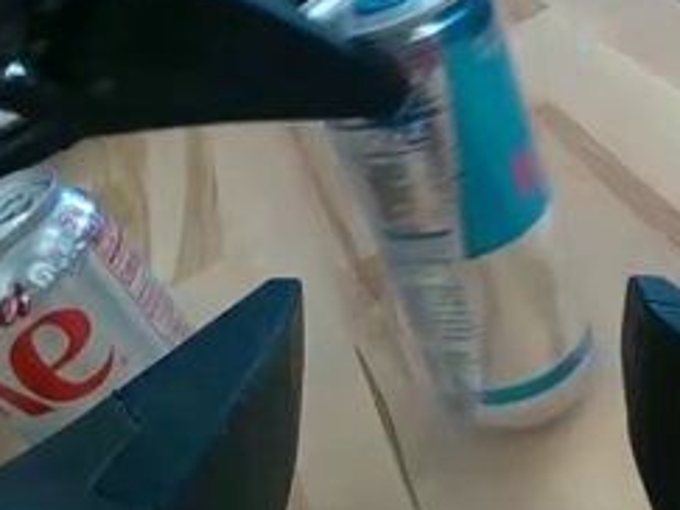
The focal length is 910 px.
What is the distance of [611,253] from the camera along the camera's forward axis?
33.7 centimetres

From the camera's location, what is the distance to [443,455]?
30.2cm

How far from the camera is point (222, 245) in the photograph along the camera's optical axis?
1.575 feet

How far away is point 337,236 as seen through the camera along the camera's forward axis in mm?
435

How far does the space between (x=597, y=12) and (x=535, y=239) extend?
290 millimetres

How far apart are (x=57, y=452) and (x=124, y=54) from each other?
13.4 centimetres

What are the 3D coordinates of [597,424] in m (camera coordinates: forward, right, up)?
(0.281, 0.079, -0.052)

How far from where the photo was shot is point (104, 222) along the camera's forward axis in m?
0.304

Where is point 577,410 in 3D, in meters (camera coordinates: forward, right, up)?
(0.288, 0.075, -0.049)

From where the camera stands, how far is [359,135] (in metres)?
0.228

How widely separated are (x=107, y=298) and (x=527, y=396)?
13.4cm

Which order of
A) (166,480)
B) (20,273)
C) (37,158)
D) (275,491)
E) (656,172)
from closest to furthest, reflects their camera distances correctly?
1. (166,480)
2. (275,491)
3. (20,273)
4. (656,172)
5. (37,158)

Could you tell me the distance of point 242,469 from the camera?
3.14 inches

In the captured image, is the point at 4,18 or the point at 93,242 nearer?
the point at 4,18

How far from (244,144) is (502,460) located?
0.326 m

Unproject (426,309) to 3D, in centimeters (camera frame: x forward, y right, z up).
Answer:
(26.0, 2.5, -1.5)

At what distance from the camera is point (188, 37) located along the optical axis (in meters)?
0.193

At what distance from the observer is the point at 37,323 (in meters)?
0.282

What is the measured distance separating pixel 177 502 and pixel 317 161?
44.5 cm

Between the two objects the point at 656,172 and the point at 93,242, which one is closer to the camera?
the point at 93,242

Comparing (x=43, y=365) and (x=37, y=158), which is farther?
(x=37, y=158)

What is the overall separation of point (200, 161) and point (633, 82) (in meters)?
0.278

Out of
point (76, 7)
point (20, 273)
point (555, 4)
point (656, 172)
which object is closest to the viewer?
point (76, 7)
